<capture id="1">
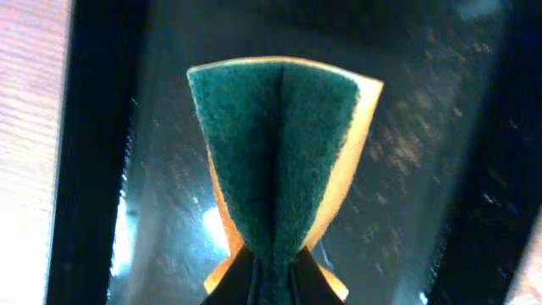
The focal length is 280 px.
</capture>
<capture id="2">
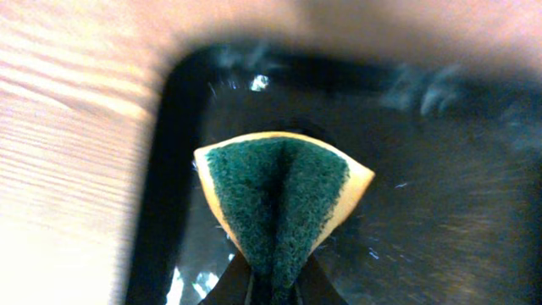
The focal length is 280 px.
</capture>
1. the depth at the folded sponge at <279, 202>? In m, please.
Its depth is about 0.080 m.
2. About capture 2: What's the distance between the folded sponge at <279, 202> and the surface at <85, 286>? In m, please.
Looks like 0.143 m.
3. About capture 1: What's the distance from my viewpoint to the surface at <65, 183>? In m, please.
The surface at <65, 183> sits about 0.105 m away.
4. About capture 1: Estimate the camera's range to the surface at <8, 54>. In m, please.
It's roughly 0.133 m from the lens.
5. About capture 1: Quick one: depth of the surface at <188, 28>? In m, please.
I'd say 0.132 m.
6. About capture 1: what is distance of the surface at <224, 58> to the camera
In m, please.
Maybe 0.134 m.
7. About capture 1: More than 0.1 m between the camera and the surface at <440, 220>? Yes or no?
yes
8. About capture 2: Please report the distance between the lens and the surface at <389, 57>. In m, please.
Somewhere near 0.148 m.
